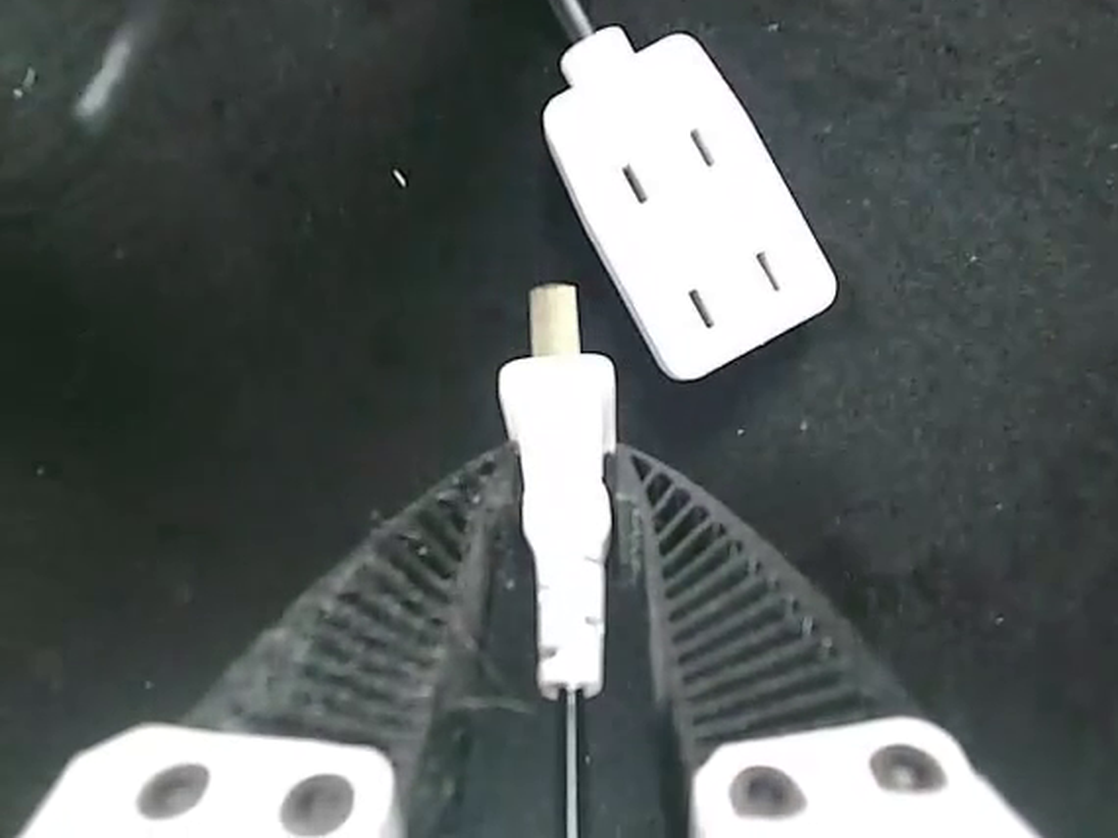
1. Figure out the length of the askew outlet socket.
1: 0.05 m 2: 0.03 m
1
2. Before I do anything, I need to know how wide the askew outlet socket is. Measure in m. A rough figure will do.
0.03 m
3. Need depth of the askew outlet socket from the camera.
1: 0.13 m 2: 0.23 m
1
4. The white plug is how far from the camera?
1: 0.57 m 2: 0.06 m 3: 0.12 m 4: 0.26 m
3
